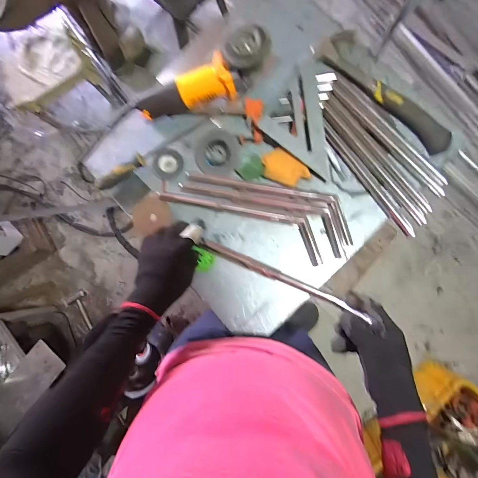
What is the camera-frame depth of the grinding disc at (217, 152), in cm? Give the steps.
Edges: (217, 129), (217, 175)
Physical size across the view ~ 9.5 cm
Size in the image = 175 - 129 = 46 px
Focal length ~ 280 px
Distance from the camera = focal length * physical size / size in the image = 280 * 9.5 / 46 = 57.8 cm
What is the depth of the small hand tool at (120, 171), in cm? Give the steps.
Edges: (97, 188), (144, 158)
Physical size across the view ~ 11.5 cm
Size in the image = sqrt((144 - 97)**2 + (188 - 158)**2) = 56 px
Distance from the camera = focal length * physical size / size in the image = 280 * 11.5 / 56 = 57.5 cm
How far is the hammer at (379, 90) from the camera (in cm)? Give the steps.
Edges: (327, 39), (451, 145)
Physical size across the view ~ 31.5 cm
Size in the image = sqrt((451 - 327)**2 + (145 - 39)**2) = 163 px
Distance from the camera = focal length * physical size / size in the image = 280 * 31.5 / 163 = 54.1 cm
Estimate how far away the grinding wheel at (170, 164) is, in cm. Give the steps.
Edges: (152, 164), (184, 164)
Physical size across the view ~ 6.8 cm
Size in the image = 184 - 152 = 32 px
Distance from the camera = focal length * physical size / size in the image = 280 * 6.8 / 32 = 59.5 cm
